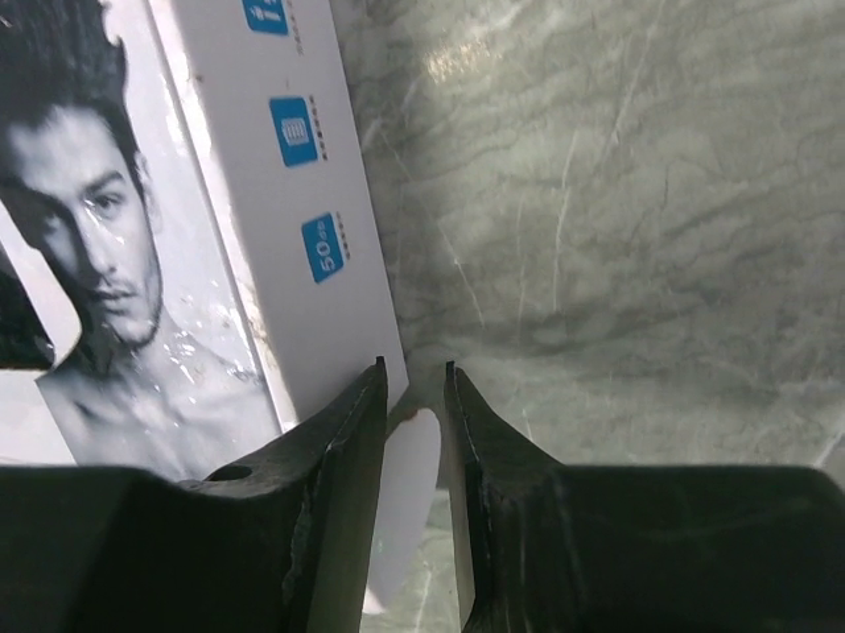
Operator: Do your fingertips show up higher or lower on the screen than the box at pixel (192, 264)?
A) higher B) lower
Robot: B)
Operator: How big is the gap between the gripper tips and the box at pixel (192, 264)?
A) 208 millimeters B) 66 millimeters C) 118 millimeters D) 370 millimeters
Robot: B)
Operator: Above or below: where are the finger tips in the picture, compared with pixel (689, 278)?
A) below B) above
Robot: A)
